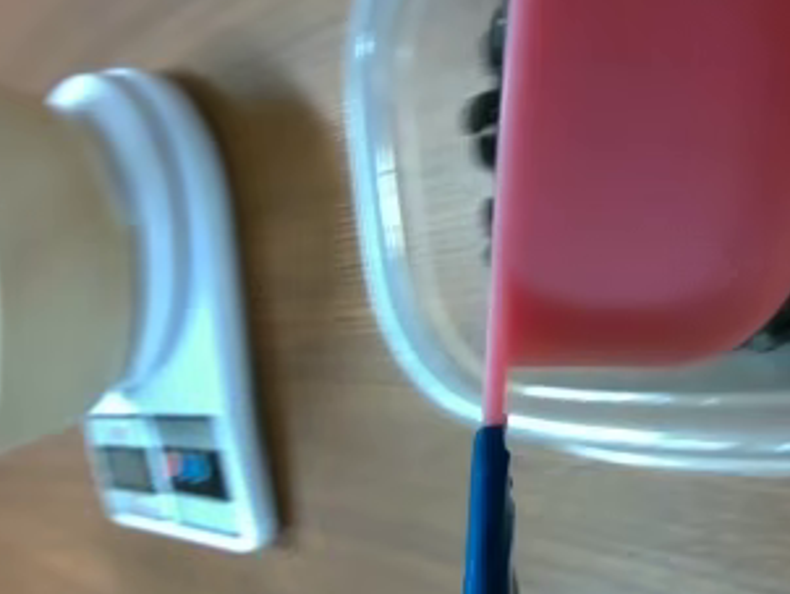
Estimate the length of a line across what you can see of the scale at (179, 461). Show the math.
Real size ≈ 21.5 cm
Edge pixels: (121, 68), (189, 539)
Size in pixels = √((189 - 121)² + (539 - 68)²) = 476 px
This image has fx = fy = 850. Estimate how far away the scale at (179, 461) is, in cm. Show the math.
Distance from the camera = focal length · real size / size in pixels = 850 · 21.5 / 476 = 38.4 cm
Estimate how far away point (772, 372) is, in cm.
18.4
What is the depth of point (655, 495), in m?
0.23
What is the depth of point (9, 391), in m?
0.31
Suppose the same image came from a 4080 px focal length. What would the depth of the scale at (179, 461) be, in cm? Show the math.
Distance from the camera = focal length · real size / size in pixels = 4080 · 21.5 / 476 = 184.3 cm
